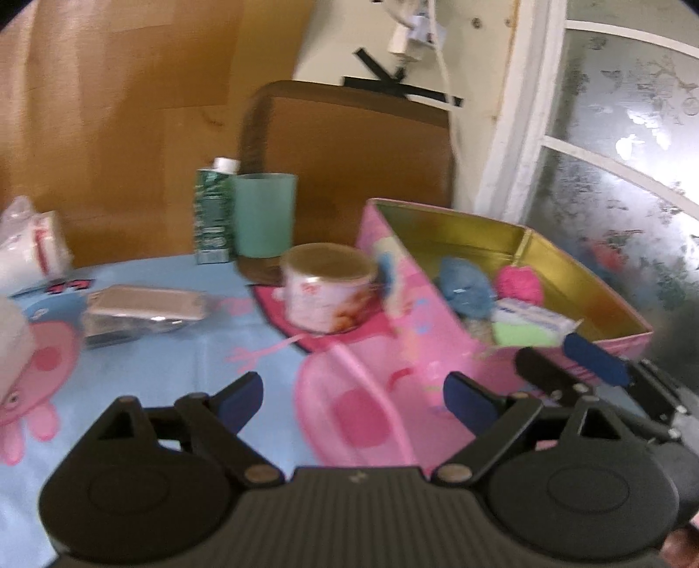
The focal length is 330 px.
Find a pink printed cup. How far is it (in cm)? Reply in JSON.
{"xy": [328, 289], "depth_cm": 27.1}
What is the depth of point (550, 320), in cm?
30.5
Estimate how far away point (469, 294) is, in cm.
30.3
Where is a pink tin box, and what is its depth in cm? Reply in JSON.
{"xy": [419, 332], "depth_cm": 25.7}
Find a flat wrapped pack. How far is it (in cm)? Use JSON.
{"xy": [144, 306], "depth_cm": 24.0}
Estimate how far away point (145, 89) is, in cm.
28.4
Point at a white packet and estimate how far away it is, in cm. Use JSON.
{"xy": [532, 317], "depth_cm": 30.4}
